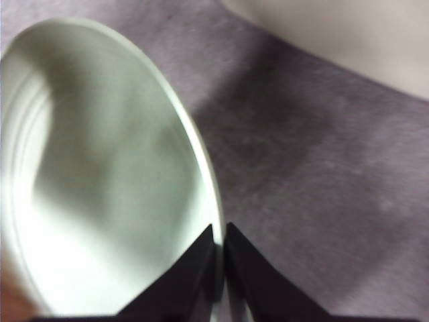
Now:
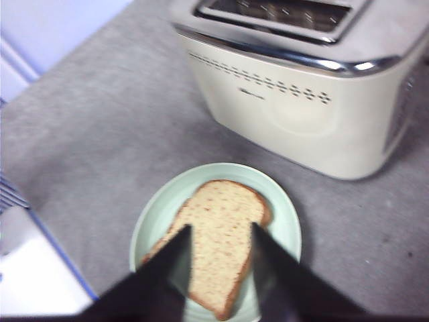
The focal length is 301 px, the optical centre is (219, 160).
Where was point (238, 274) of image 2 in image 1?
hidden
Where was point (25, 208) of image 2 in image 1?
hidden
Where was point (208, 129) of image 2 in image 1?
[215, 21]
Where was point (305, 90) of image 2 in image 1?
out of view
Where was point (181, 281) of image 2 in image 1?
on the gripper
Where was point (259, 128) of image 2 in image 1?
[289, 13]
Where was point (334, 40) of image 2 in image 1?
out of view
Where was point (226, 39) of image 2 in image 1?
out of view
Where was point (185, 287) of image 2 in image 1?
on the gripper
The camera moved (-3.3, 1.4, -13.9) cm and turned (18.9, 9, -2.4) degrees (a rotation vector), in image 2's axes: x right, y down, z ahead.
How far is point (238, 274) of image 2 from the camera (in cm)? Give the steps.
Match in image 1: hidden, so can't triangulate
Depth ≈ 32.0 cm
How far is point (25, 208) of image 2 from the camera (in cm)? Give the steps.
Match in image 1: hidden, so can't triangulate
Depth ≈ 48.7 cm
